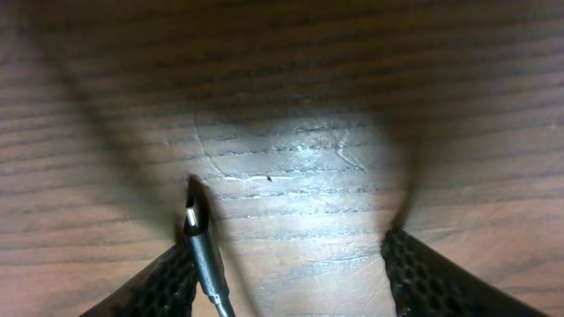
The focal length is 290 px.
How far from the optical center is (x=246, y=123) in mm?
64

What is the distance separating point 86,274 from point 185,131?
8.1 centimetres

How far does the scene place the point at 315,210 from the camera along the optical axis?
8.4cm

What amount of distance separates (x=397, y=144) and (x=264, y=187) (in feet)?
0.116

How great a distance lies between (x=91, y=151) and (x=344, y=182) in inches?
2.50

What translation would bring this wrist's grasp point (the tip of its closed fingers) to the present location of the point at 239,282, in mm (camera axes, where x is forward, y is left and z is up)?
(17, 16, -14)

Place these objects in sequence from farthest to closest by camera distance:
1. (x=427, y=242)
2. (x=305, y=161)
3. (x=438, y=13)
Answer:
(x=427, y=242), (x=305, y=161), (x=438, y=13)

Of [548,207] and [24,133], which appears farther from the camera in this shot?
[548,207]

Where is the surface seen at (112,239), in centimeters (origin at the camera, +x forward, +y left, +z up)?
(9.1, 5.4, -2.7)

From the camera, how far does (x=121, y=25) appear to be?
5.0 cm

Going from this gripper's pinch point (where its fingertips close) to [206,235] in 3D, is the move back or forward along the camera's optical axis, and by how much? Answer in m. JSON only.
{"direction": "back", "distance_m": 0.020}

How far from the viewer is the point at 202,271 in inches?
3.15

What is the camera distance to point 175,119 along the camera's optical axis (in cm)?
6.2

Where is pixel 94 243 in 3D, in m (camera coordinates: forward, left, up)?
(0.092, 0.060, -0.028)

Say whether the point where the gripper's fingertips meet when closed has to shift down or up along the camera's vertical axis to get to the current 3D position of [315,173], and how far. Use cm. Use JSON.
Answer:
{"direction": "up", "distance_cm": 3.1}

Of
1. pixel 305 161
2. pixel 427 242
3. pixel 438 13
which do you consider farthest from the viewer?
pixel 427 242

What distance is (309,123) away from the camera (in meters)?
0.064

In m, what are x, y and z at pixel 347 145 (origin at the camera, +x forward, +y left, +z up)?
(0.069, -0.016, 0.003)

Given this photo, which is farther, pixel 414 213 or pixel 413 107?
pixel 414 213

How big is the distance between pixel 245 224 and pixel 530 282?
0.124 meters

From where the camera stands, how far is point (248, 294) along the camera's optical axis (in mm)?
119

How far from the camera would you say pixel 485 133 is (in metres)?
0.067

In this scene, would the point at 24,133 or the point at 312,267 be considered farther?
the point at 312,267

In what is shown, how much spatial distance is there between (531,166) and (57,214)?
0.132 m

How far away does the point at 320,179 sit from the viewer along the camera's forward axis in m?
0.076

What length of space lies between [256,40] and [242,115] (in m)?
0.017

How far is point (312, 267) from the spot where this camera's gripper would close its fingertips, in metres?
0.018
